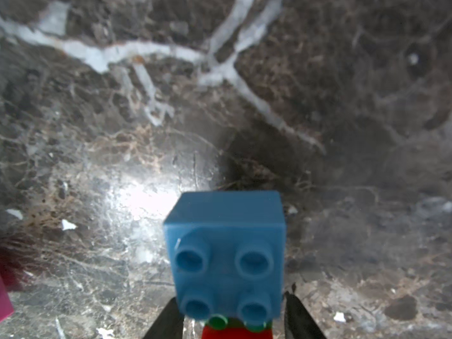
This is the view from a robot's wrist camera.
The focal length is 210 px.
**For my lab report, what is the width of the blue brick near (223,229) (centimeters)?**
2.9

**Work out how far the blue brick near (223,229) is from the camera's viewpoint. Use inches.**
2.1

